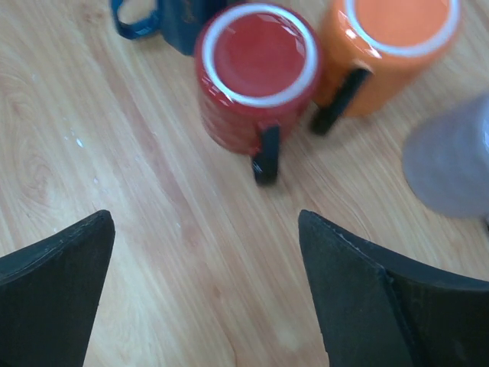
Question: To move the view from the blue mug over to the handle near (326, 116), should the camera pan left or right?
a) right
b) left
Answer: a) right

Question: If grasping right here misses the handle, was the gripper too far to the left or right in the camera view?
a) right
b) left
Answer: b) left

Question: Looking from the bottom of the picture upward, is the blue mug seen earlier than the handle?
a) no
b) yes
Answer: a) no

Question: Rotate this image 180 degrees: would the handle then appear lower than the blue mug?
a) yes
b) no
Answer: b) no

